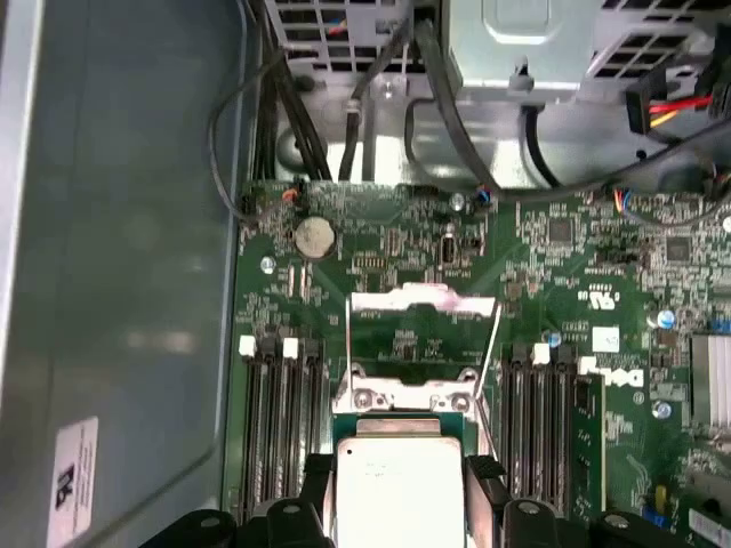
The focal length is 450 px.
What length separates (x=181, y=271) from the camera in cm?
17.6

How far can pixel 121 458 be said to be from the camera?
0.138 m

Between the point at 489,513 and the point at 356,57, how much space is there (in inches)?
8.29

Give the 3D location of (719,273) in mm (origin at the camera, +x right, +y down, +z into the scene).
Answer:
(175, -4, 221)

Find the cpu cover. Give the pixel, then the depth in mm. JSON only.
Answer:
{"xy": [423, 303], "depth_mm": 225}

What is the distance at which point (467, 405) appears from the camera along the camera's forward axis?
0.704ft

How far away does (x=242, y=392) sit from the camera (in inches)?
8.76

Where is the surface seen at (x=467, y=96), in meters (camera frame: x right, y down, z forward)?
(0.036, -0.065, 0.158)

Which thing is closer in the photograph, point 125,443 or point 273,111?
point 125,443

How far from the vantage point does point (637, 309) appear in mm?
221

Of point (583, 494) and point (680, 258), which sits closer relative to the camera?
point (583, 494)

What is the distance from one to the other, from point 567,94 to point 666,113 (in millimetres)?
72

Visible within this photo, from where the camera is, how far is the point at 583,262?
0.735ft

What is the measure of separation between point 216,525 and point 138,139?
4.54 inches

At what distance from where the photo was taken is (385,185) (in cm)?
23.2

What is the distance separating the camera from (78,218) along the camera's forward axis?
116 millimetres

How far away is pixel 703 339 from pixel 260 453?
0.715ft

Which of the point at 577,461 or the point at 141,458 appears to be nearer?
the point at 141,458
